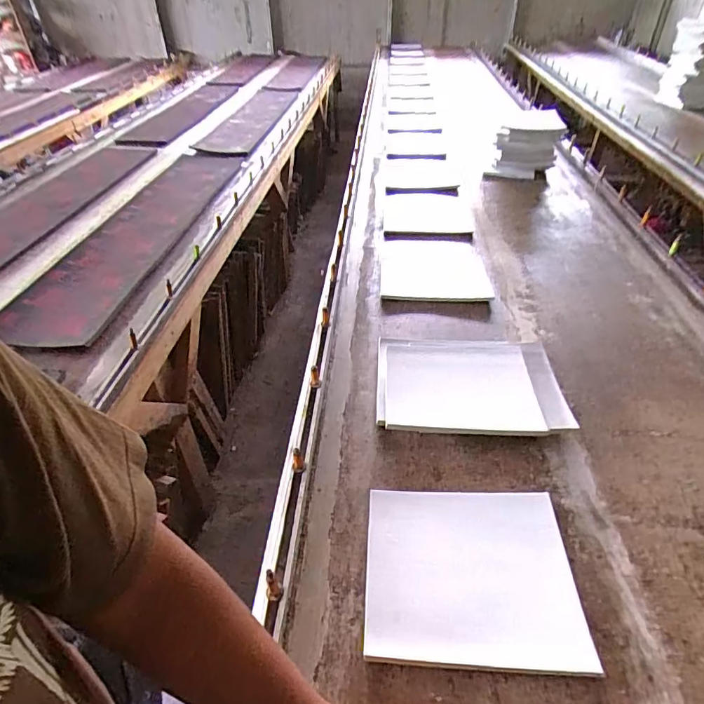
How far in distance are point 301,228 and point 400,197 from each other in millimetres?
1452

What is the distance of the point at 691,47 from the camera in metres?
1.849

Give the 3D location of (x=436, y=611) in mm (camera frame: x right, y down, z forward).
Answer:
(106, 324, 584)

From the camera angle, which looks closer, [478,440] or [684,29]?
[478,440]

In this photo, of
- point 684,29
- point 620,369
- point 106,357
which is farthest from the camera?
point 684,29

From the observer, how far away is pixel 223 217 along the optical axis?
4.822ft

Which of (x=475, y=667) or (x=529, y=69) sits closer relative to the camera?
(x=475, y=667)

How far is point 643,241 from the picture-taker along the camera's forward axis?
3.806 feet

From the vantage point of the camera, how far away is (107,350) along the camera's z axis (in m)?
1.053

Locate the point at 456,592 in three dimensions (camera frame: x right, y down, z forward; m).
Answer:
(0.134, 0.308, 0.597)

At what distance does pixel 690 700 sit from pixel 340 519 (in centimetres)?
45.1

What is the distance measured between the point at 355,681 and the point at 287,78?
2.461 meters

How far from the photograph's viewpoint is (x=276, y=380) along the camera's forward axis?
204.0 centimetres

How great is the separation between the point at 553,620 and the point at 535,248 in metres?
0.952

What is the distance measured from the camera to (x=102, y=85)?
7.641 ft

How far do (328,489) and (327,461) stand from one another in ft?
0.184

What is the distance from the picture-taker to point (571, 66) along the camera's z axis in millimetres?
2253

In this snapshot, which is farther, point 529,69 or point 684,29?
point 529,69

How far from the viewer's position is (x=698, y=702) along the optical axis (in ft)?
1.679

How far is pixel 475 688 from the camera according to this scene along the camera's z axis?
526 millimetres

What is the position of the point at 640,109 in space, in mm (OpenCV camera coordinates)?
(1080, -906, 1744)

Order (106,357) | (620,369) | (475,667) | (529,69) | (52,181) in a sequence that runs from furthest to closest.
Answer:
(529,69), (52,181), (106,357), (620,369), (475,667)

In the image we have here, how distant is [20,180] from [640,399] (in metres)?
1.997
